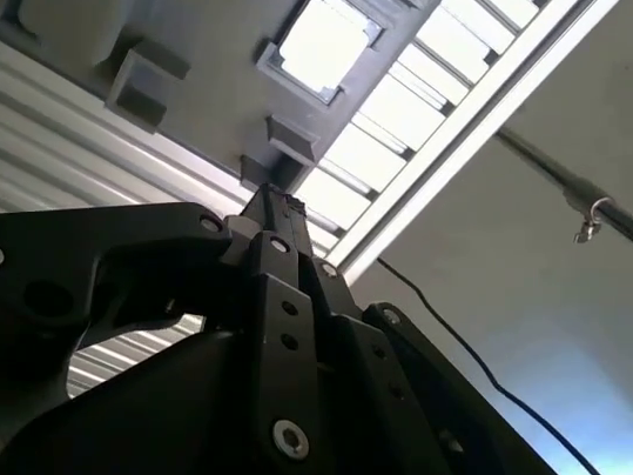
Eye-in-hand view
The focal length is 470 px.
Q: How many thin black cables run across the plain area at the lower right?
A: One.
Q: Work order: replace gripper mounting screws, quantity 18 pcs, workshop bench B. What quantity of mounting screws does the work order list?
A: 18 pcs
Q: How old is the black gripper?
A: Can't tell from the photo.
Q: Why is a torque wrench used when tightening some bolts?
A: It helps tighten a bolt to a set torque, so it is neither too loose nor overtightened.
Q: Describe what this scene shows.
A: A black mechanical gripper with silver screws reaches up from the bottom of the view. Beyond it are a grey panel with a bright square area, pale ridged or slatted surfaces, and a white frame edge. On the right, a dark rod and a thin black cable stand out against a plain greyish background.
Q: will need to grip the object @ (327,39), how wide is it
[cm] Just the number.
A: 4.3
